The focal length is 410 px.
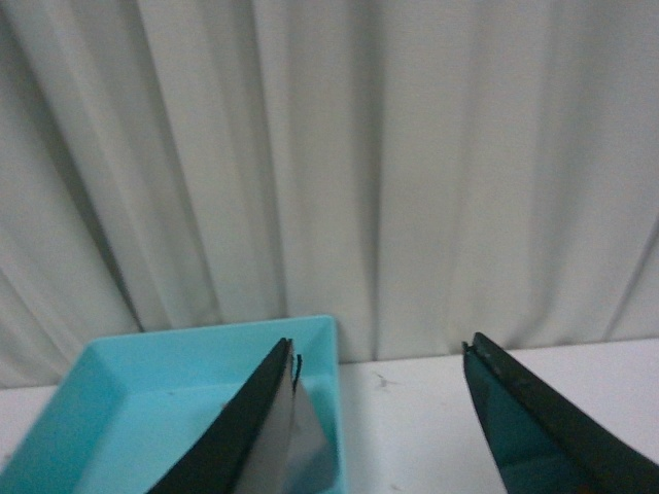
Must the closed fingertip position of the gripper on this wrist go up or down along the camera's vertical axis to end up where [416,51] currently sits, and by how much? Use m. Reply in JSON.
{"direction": "up", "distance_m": 0.191}

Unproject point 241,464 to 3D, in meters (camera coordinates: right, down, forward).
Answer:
(-0.014, 0.032, 0.062)

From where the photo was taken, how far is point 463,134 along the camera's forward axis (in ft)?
1.264

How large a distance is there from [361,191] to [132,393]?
420 mm

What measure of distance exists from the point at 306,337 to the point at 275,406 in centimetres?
45.3

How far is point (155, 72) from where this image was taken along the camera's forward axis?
1.204 ft

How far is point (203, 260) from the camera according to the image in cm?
48.4

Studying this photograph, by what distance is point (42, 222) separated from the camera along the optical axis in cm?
43.2

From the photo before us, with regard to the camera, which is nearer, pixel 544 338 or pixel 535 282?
pixel 535 282

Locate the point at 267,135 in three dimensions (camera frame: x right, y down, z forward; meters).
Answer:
(-0.061, -0.113, 0.394)

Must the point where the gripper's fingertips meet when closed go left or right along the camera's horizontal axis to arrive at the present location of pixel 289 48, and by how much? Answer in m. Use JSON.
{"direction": "left", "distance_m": 0.042}

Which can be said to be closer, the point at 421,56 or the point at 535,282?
the point at 421,56

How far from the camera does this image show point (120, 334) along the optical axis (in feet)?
1.758

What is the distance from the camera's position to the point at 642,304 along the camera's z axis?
0.522 metres

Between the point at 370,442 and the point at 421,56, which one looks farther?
the point at 370,442

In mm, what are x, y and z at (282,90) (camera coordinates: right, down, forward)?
(-42, -141, 356)

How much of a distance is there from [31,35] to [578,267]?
0.607 m

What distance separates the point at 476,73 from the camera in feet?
1.182

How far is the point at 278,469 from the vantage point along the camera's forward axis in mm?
83

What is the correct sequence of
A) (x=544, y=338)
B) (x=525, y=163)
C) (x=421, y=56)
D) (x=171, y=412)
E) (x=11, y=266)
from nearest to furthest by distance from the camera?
(x=421, y=56)
(x=525, y=163)
(x=11, y=266)
(x=171, y=412)
(x=544, y=338)

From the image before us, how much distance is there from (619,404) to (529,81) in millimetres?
394

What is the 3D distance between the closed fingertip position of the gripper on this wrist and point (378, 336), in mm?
459

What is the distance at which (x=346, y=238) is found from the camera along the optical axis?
459 millimetres

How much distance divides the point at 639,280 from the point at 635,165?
174 mm

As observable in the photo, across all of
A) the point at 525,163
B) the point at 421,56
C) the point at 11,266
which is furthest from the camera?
the point at 11,266

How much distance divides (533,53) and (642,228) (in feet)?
0.779

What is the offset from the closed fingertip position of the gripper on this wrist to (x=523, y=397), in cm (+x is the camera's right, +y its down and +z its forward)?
(2.7, 0.4, -2.6)
